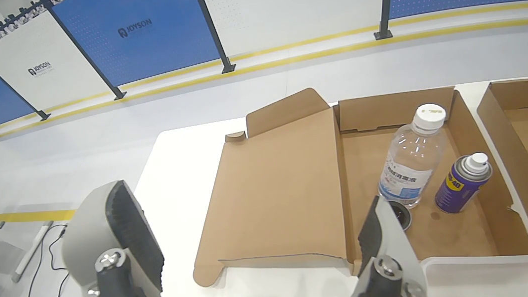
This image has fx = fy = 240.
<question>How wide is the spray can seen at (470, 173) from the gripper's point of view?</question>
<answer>approx. 45 millimeters</answer>
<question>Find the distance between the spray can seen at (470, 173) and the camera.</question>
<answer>approx. 291 millimeters</answer>
